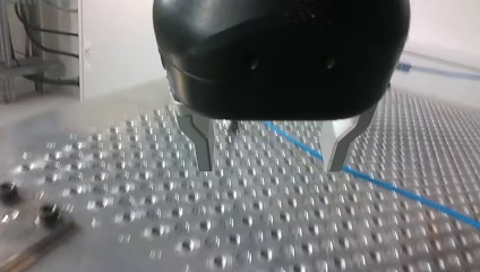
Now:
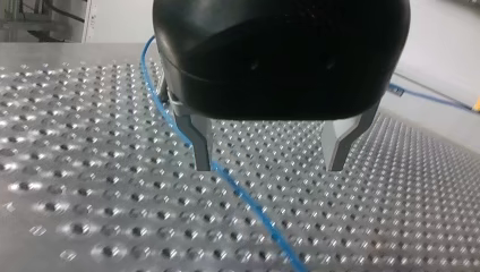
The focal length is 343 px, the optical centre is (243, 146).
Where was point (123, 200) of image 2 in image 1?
[269, 232]
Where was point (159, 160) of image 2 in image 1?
[269, 187]
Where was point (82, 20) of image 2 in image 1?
[75, 56]
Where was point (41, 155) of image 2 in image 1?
[180, 206]
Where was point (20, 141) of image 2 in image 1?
[155, 196]
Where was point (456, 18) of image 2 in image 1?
out of view
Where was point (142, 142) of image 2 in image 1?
[245, 172]
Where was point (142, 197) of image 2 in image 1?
[281, 227]
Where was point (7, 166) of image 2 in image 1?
[162, 223]
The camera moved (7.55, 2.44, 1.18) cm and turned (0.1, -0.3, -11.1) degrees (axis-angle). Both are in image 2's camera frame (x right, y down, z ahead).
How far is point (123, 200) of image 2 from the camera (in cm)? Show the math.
In image 1: (269, 232)
Lens distortion: small
Corrected for the turn = (269, 232) rotated by (-0.1, 0.3, 11.1) degrees = (254, 236)
Disparity in x = 254 − 123 = 131 px
Pixels from centre = 254 − 243 = 11 px
Depth = (focal length × move right − pixels from centre × move ahead) / disparity = (343 × 7.55 − 11 × 1.18) / 131 = (2589.65 − 12.98) / 131 = 2576.67 / 131 = 19.7 cm
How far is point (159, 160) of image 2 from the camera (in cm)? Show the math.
In image 1: (269, 187)
Lens distortion: small
Corrected for the turn = (269, 187) rotated by (-0.1, 0.3, 11.1) degrees = (262, 192)
Disparity in x = 262 − 159 = 103 px
Pixels from centre = 262 − 243 = 19 px
Depth = (focal length × move right − pixels from centre × move ahead) / disparity = (343 × 7.55 − 19 × 1.18) / 103 = (2589.65 − 22.42) / 103 = 2567.23 / 103 = 24.9 cm
